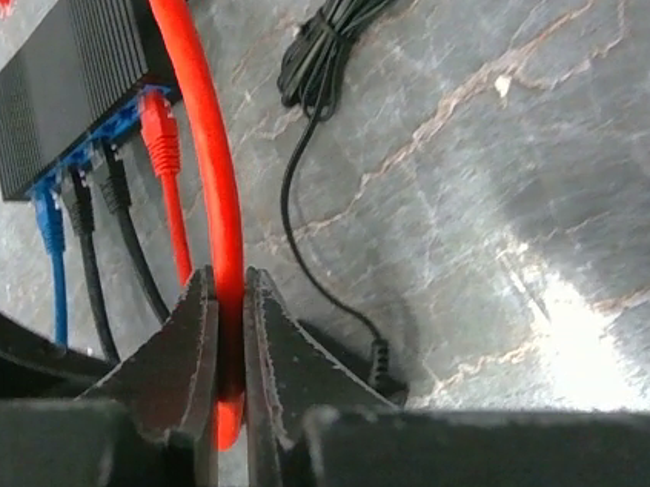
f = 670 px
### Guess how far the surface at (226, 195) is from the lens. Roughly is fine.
12 centimetres

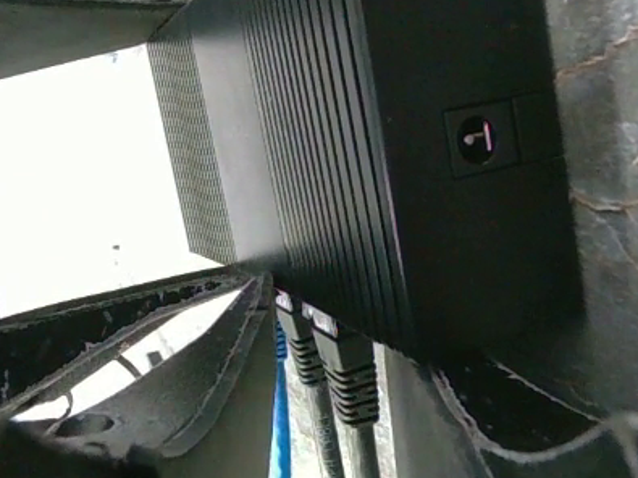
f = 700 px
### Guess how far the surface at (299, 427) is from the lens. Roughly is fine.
25 centimetres

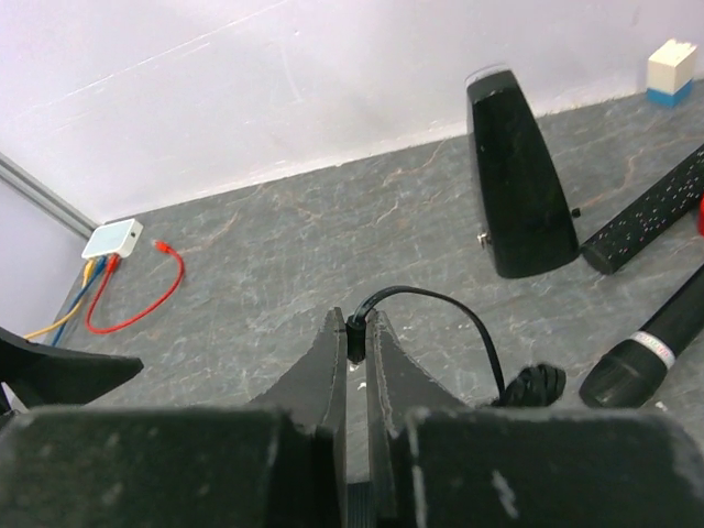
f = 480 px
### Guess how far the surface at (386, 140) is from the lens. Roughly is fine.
69 centimetres

